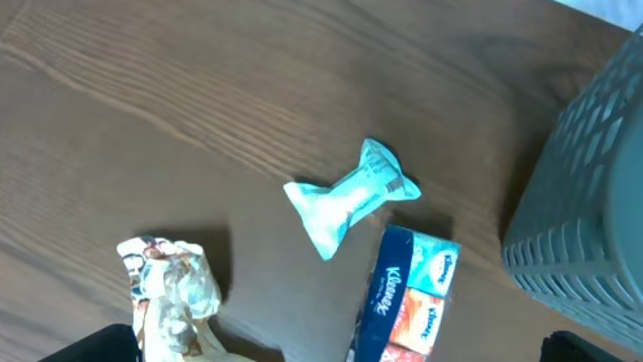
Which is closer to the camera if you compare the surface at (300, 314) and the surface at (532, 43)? The surface at (300, 314).
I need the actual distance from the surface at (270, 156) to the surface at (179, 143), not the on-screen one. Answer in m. Roughly 0.104 m.
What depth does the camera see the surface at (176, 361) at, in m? Roughly 0.378 m.
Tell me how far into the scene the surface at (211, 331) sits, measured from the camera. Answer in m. Roughly 0.432 m.
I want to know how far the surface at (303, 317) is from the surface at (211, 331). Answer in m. Roughly 0.096 m.
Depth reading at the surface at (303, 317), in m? Roughly 0.433 m.
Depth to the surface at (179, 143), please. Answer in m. Roughly 0.484 m.
